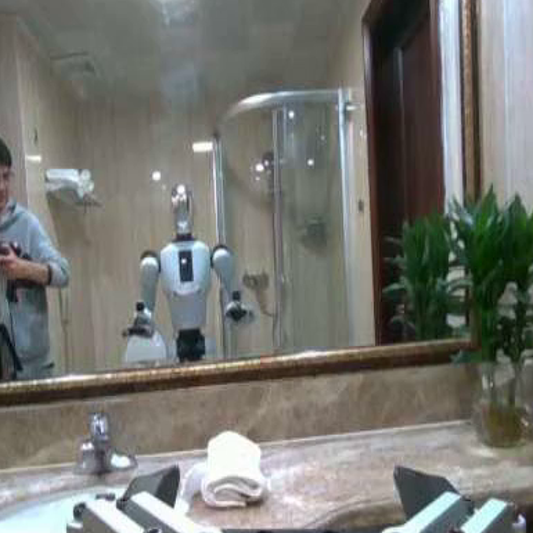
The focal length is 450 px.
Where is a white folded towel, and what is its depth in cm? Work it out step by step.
Pixel: (231, 470)
Endpoints: (204, 473), (261, 466)
Size in pixels = √((261 − 204)² + (473 − 466)²) = 57 px
True size ≈ 11.2 cm
Distance = focal length × true size ÷ size in pixels = 450 × 11.2 ÷ 57 = 88.4 cm
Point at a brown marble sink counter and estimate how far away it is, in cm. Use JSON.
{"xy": [371, 475], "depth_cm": 92.9}
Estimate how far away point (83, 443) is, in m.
1.139
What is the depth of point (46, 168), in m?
2.629
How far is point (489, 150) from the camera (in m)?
1.172
